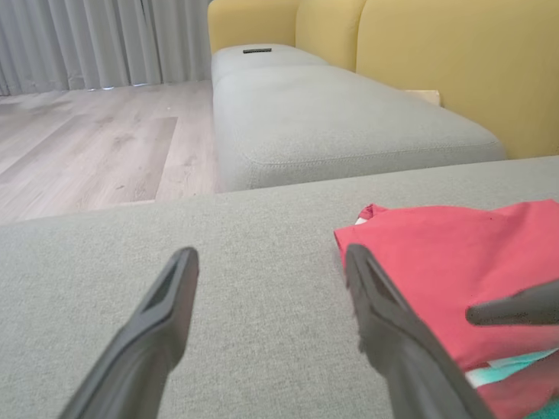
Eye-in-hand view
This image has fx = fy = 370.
Pixel (56, 33) and the garment at (483, 254) are 4.042 m apart.
The Euclidean distance from pixel (334, 124) to pixel (163, 350) measures 0.741 m.
The garment at (483, 254) lies at roughly 0.279 m from the camera.
Looking at pixel (465, 136) and pixel (130, 253), the camera sits closer to pixel (130, 253).
